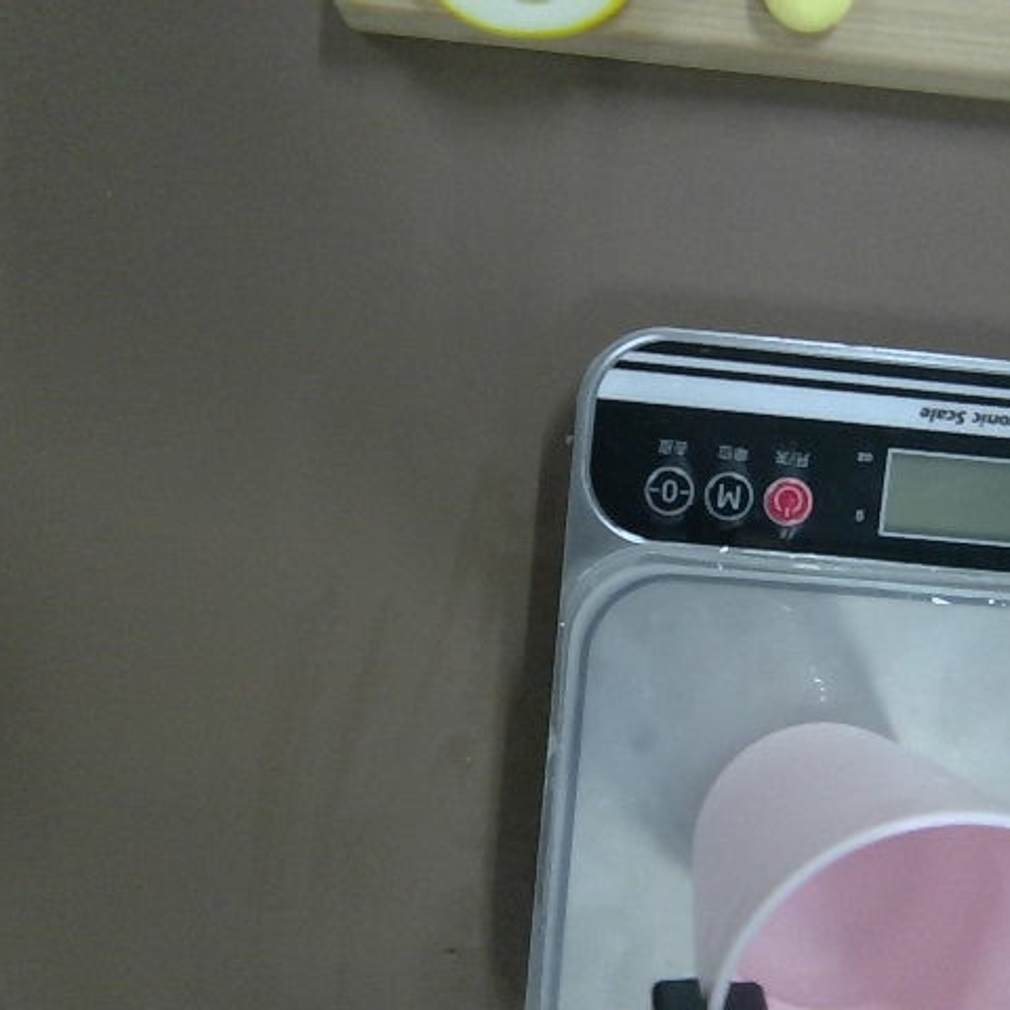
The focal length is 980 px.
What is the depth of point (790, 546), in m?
0.239
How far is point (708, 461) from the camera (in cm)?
23.5
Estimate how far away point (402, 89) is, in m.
0.241
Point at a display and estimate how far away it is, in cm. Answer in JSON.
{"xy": [990, 497], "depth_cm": 24.1}
